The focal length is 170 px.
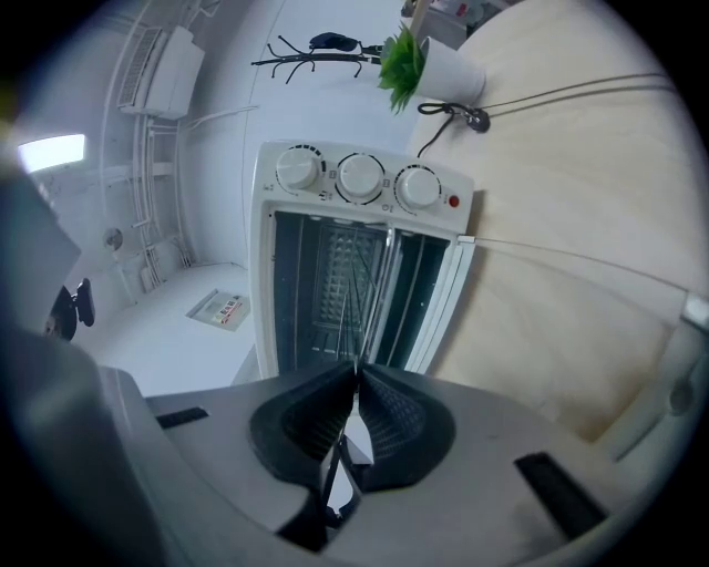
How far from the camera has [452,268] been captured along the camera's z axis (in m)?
0.18

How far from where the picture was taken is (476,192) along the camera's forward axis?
18.0cm

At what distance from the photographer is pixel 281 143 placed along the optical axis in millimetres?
141

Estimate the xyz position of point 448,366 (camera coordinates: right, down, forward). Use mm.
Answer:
(121, 114, 185)

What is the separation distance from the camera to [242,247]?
5.896 ft

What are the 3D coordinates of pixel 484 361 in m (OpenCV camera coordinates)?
(0.131, 0.084, 0.132)

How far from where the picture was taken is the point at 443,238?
184 millimetres

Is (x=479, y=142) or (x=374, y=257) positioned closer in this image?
(x=479, y=142)

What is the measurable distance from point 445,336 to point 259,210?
0.915 feet

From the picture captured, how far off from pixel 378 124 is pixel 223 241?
2.16 metres

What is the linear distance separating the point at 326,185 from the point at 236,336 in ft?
4.50

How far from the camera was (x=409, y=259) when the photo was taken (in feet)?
0.83

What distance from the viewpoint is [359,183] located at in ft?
0.47

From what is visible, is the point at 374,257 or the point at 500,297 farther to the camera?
the point at 374,257

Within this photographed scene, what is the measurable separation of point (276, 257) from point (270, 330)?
10.5cm

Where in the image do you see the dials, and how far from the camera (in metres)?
[361,174], 0.139 metres

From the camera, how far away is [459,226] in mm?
170

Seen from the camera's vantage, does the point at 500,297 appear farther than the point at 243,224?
No
